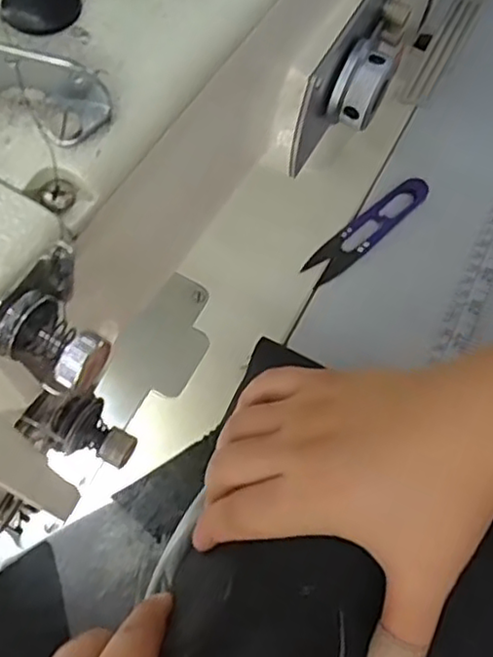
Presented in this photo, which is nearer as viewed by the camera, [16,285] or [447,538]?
[16,285]

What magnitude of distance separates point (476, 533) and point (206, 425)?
0.158 meters

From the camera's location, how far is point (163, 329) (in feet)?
1.258

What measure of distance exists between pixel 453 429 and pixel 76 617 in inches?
7.73

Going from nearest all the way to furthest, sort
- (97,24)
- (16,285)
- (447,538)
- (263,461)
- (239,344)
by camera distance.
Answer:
(16,285), (97,24), (447,538), (263,461), (239,344)

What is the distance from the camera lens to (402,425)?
0.868 feet

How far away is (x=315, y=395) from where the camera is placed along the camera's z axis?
0.962 feet

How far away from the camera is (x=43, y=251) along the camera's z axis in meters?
0.151

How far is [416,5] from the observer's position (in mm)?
451

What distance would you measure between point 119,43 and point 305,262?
0.813 ft

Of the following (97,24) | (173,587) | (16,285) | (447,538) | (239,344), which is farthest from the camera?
(239,344)

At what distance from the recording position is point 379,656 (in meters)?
0.266

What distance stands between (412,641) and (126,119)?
0.712 feet

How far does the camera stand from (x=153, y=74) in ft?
0.561

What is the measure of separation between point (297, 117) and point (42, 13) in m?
0.115

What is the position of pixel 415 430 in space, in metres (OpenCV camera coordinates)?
(0.067, 0.040, 0.263)

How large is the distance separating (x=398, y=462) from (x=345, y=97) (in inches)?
6.09

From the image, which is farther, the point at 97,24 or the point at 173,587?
the point at 173,587

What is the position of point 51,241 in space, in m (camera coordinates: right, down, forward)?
(-0.045, -0.020, 0.151)

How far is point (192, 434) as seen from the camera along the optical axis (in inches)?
14.36

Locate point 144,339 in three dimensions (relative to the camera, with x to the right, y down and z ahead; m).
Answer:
(-0.058, 0.006, 0.379)

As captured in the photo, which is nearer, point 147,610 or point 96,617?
point 147,610

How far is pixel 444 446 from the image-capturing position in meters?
0.260
